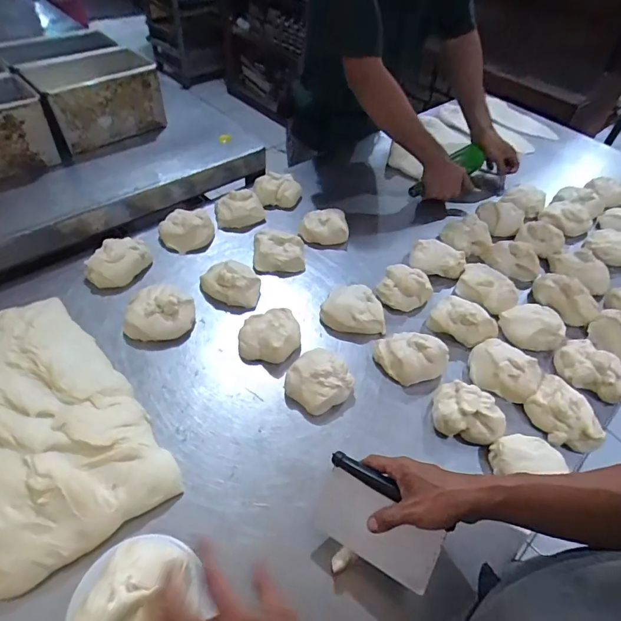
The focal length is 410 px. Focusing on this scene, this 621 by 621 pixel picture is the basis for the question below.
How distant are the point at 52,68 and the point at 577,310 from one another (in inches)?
53.72

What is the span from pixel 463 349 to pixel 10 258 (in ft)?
2.897

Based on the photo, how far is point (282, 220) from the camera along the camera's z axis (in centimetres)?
98.9

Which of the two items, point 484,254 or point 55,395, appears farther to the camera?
point 484,254

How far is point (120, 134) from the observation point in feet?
3.490

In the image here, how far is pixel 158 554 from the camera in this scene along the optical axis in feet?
1.441

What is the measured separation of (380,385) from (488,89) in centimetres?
139.8

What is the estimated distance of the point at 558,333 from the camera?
75.6cm

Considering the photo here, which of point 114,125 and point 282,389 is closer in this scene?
point 282,389

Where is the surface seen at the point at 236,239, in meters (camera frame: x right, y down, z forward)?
(-0.165, -0.158, 0.924)

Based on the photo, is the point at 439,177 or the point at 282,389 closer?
the point at 282,389

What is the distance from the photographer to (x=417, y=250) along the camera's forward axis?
34.57 inches

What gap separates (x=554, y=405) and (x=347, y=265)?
1.462 ft

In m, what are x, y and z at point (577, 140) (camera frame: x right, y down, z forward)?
(0.939, -0.597, 1.457)

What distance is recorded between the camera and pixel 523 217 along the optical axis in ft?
3.395

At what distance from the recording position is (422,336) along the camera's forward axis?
70.7 centimetres

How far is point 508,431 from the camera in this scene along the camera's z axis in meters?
0.665

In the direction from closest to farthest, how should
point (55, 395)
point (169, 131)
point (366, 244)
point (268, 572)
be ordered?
1. point (268, 572)
2. point (55, 395)
3. point (366, 244)
4. point (169, 131)

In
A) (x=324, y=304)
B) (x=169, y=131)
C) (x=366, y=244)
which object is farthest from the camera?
(x=169, y=131)

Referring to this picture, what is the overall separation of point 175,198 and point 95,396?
57.6 cm

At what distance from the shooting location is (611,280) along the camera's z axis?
2.918 feet

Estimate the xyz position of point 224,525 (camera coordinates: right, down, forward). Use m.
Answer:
(-0.111, 0.279, 0.539)

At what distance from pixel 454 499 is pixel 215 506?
0.308 meters
